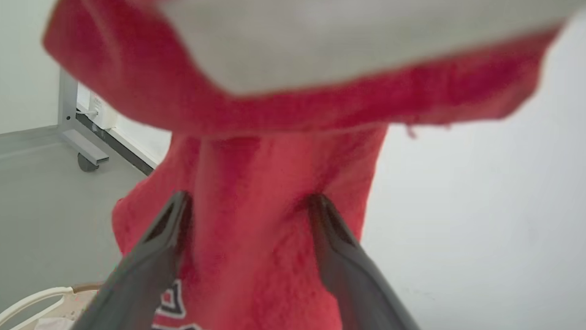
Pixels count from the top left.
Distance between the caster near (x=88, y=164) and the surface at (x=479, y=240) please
0.948 m
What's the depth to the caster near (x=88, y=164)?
0.787 m
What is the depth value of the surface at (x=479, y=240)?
0.569 m
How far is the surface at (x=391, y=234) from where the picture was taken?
0.631 m
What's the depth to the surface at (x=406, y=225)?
0.616 m
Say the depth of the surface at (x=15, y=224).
0.571 m
